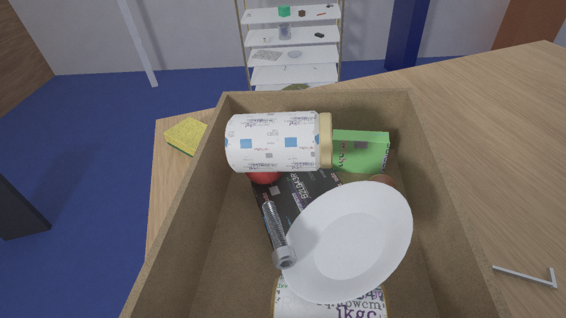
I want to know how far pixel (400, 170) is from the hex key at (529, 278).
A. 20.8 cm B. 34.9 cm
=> A. 20.8 cm
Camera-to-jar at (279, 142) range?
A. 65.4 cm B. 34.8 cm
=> B. 34.8 cm
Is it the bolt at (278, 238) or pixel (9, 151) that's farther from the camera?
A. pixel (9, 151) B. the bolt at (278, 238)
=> A. pixel (9, 151)
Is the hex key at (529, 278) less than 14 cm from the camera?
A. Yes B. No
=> B. No
